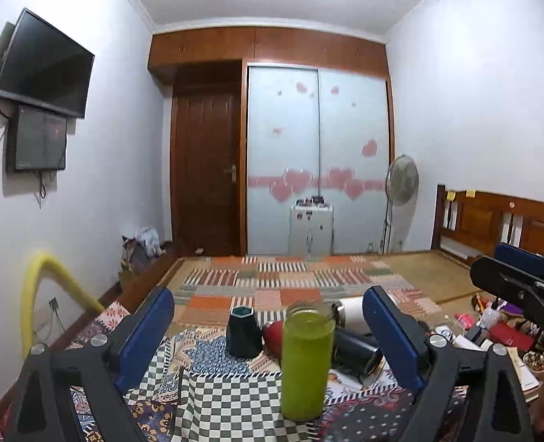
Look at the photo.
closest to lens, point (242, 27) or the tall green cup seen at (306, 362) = tall green cup seen at (306, 362)
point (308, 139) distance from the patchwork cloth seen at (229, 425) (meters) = 2.28
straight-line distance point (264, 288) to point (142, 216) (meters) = 1.68
